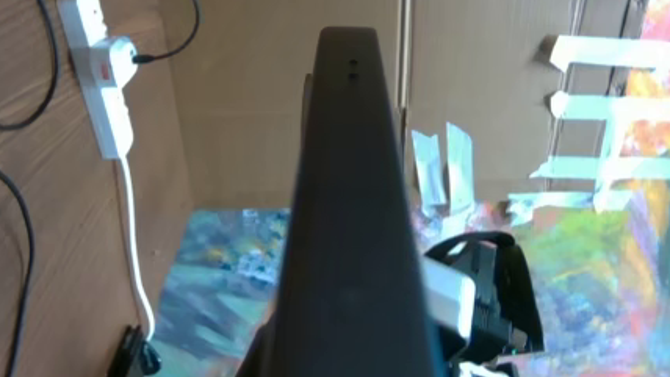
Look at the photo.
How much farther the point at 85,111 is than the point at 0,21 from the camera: 6.1 inches.
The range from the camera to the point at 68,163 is 21.0 inches.
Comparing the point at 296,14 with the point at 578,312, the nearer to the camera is the point at 296,14.
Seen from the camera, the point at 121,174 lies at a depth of 26.6 inches.
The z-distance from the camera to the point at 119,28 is 26.6 inches.
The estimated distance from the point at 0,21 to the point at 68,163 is 6.6 inches.
